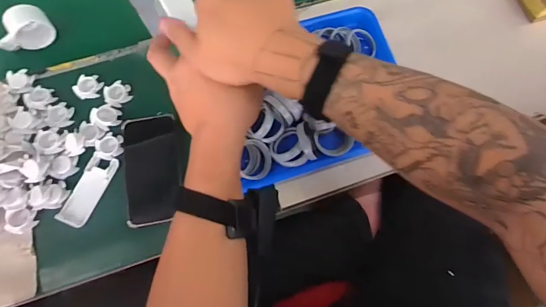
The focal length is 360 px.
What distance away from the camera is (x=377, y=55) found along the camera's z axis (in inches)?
23.75

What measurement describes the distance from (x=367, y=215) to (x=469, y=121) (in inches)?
17.83

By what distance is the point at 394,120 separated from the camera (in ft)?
0.850

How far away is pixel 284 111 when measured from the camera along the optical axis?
54.3 centimetres

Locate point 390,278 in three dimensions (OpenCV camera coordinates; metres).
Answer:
(0.210, 0.222, 0.632)

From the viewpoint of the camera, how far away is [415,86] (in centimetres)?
25.4

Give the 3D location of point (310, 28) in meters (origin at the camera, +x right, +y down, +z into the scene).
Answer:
(0.066, -0.213, 0.588)

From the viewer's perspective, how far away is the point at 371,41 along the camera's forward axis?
0.604 meters

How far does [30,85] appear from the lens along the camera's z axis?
0.618 meters

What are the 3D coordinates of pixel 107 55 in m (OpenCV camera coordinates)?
(-0.283, -0.171, 0.637)

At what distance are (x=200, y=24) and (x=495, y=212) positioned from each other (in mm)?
292

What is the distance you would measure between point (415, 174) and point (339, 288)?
470 mm

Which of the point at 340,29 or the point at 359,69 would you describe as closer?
the point at 359,69

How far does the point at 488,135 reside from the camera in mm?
232

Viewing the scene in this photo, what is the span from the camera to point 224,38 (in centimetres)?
31.6

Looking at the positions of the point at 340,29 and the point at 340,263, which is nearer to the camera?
the point at 340,29

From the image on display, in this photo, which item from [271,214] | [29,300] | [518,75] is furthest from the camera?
[518,75]

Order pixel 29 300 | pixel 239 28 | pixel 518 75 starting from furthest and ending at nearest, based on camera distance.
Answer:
pixel 518 75 > pixel 29 300 > pixel 239 28

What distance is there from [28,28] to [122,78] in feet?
0.606

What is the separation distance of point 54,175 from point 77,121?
9.0 cm

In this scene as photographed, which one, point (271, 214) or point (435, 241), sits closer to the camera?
point (271, 214)

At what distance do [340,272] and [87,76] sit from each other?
1.845 feet

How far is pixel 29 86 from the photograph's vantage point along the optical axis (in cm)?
61.6
